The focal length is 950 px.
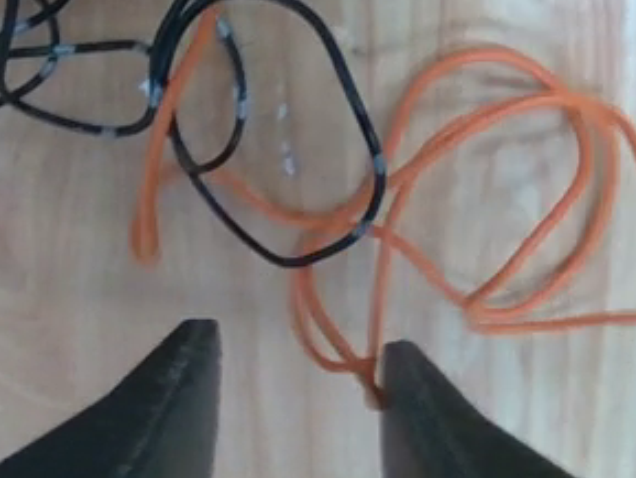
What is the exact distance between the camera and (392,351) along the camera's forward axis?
0.13 meters

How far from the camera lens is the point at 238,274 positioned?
170mm

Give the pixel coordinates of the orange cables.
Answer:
(520,199)

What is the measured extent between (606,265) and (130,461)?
0.339 feet

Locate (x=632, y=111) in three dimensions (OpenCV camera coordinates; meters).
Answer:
(0.050, -0.020, 0.150)

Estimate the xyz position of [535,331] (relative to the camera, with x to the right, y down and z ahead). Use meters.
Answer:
(0.040, 0.017, 0.174)

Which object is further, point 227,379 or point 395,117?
point 227,379

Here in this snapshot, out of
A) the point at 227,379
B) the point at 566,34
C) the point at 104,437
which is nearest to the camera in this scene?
the point at 104,437

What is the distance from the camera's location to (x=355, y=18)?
0.14 metres

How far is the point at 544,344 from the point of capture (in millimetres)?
176

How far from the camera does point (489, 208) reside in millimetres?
161

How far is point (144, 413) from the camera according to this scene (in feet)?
0.34

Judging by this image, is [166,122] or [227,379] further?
[227,379]

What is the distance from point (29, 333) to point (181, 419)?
86 mm

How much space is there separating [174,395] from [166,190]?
6.0 cm

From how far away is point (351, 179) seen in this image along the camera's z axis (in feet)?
0.52

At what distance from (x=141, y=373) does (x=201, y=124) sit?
0.162 feet

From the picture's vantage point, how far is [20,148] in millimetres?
158
